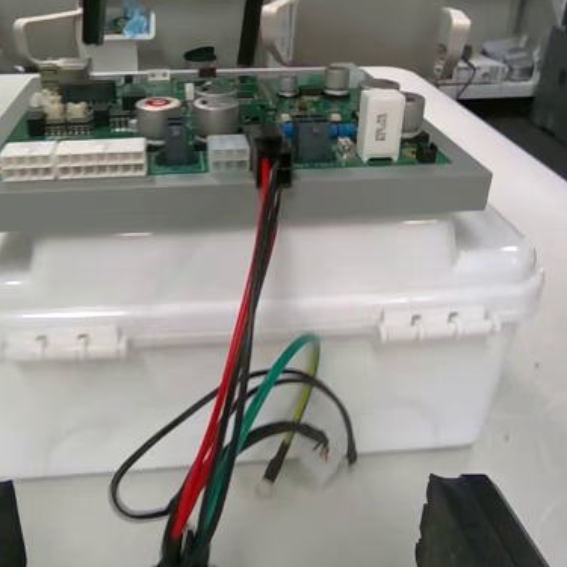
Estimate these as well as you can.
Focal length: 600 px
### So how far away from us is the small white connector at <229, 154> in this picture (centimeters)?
21.8 centimeters

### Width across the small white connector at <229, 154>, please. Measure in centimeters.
1.6 centimeters

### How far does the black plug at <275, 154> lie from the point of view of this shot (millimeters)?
212 millimeters

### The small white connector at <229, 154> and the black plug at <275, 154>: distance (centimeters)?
1.8 centimeters

